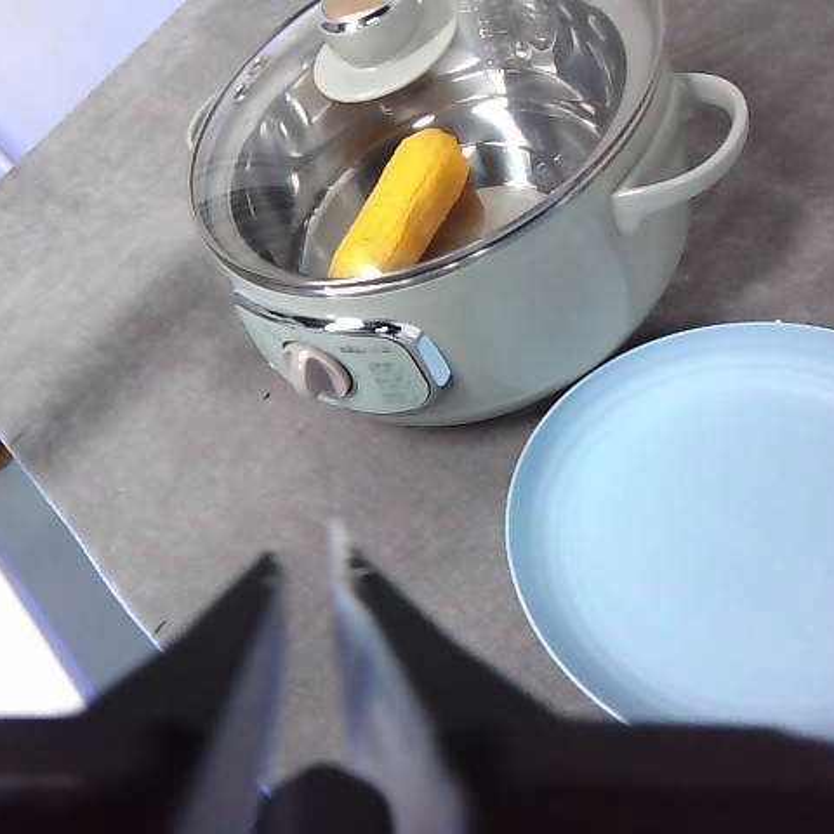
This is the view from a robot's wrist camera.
Looking down the gripper's axis, how far ahead of the tips is the plate located at [683, 494]? I need it in centimeters. Tell me briefly.
The plate located at [683, 494] is 20.8 cm ahead.
Sighting down the gripper, is the corn located at [416, 191] within 4 cm of that line?
no
For the fingertips to meet the lid located at [539, 86], what sideways, vertical and forward/back shift is required? I need it in centimeters. Tell me briefly.
The move is 12.6 cm right, 8.4 cm up and 35.6 cm forward.
